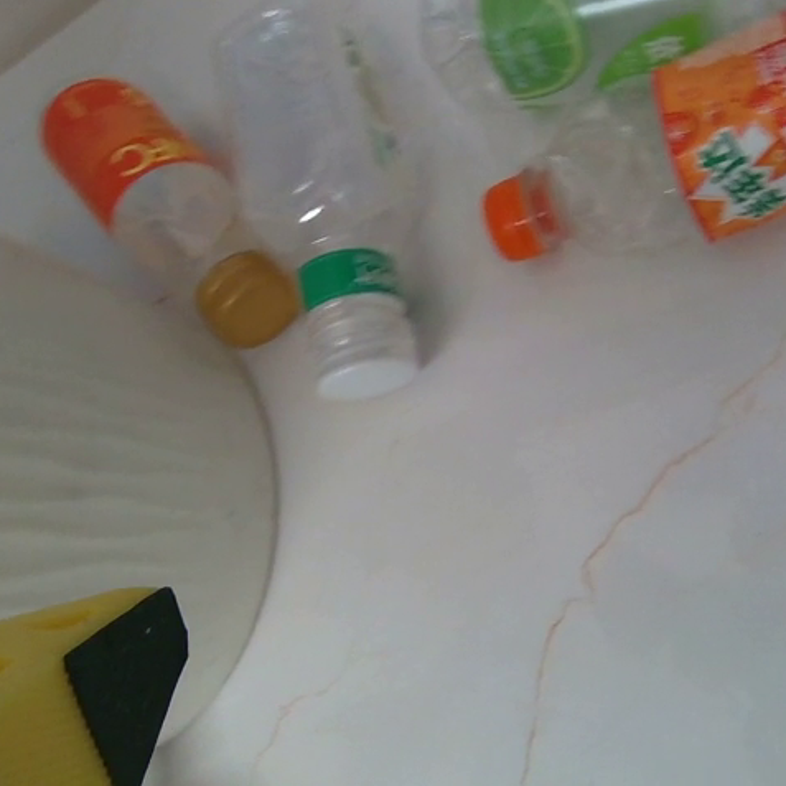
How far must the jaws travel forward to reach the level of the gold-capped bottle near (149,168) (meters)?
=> approx. 0.218 m
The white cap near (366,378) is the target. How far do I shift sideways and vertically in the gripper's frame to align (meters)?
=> left: 0.048 m, down: 0.032 m
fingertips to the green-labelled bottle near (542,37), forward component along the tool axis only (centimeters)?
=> approx. 18.2 cm
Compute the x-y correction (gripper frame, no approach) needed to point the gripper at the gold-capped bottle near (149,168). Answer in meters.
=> left: 0.150 m, up: 0.033 m
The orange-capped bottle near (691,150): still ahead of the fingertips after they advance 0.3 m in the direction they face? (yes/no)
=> no
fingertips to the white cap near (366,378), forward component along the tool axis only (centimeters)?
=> approx. 14.8 cm
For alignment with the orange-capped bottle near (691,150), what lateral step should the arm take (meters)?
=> right: 0.056 m
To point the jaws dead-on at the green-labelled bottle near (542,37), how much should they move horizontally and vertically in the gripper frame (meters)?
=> right: 0.015 m, up: 0.081 m
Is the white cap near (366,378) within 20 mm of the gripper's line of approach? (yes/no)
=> no
